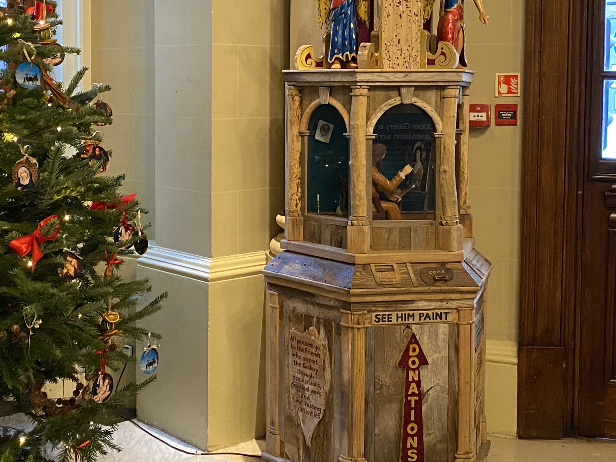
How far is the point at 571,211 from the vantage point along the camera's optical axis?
3.85 metres

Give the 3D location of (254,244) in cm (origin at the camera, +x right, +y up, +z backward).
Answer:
(-21, -5, -379)

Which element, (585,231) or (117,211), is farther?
(585,231)

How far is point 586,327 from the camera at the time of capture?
392cm

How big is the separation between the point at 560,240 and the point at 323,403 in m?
1.21

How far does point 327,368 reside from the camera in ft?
10.6

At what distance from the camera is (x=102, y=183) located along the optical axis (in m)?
2.97

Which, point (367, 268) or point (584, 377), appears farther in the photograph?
point (584, 377)

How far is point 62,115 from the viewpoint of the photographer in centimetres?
283

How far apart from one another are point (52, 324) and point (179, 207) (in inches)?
42.7

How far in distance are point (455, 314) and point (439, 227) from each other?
28 centimetres

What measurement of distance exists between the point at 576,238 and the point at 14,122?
2.19 metres

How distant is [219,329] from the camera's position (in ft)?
12.1

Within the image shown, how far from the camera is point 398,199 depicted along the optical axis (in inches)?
129

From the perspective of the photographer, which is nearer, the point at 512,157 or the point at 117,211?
the point at 117,211

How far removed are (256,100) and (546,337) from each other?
1.45 metres

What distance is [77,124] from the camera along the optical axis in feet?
9.43

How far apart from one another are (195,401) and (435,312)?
1.07 meters

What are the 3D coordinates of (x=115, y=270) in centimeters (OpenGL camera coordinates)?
(-72, -15, -367)

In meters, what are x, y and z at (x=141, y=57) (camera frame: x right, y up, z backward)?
(-0.68, 0.70, -3.94)

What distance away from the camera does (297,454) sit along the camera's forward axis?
3.39 meters
